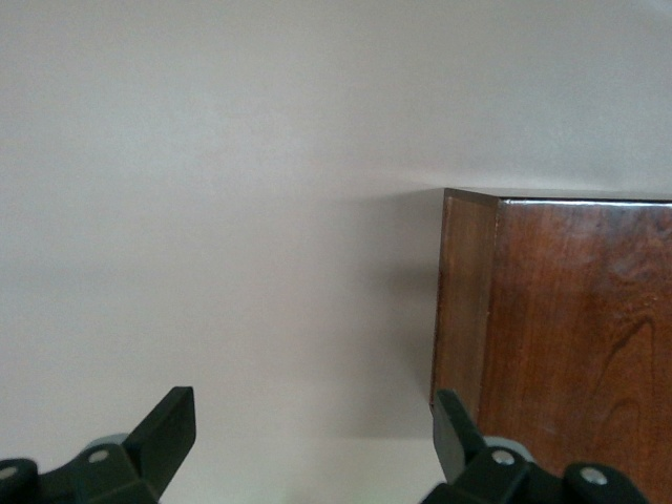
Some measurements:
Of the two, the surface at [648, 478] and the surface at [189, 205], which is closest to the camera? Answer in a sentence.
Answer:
The nearer one is the surface at [648, 478].
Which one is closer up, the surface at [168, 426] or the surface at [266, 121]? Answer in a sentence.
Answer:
That would be the surface at [168, 426].
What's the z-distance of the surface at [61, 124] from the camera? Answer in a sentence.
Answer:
I'd say 22.8 inches.
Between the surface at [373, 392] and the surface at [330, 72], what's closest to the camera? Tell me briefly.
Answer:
The surface at [330, 72].
